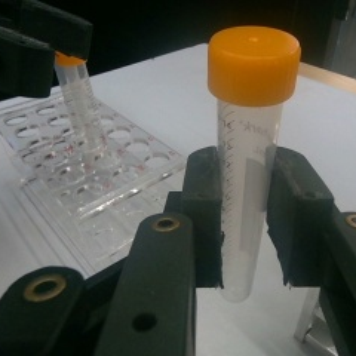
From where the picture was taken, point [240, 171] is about 3 inches away.
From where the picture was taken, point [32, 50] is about 6 inches away.
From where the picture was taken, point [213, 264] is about 3 inches away.
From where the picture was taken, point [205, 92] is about 18 inches away.
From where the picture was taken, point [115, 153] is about 9 inches away.
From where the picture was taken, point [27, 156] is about 9 inches away.
